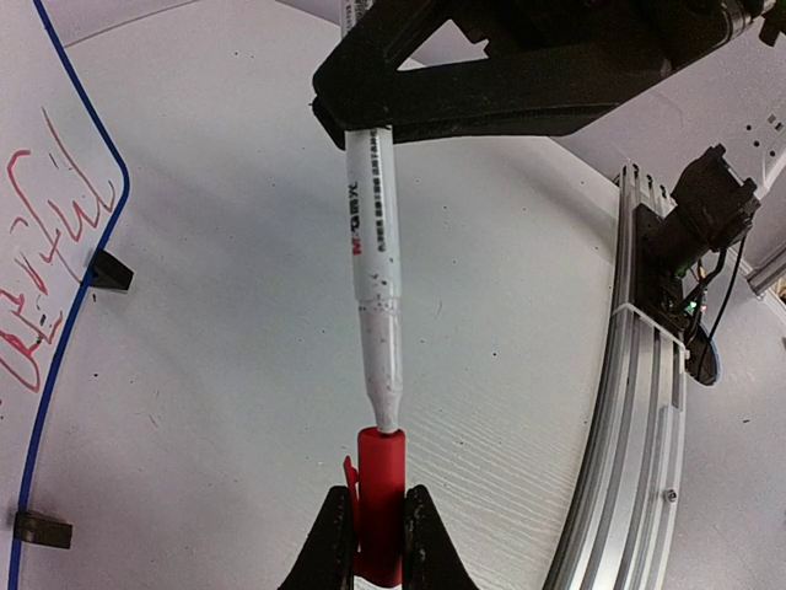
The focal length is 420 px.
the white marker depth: 8.2 centimeters
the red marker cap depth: 8.2 centimeters
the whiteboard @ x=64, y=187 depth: 18.8 centimeters
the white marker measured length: 6.2 centimeters
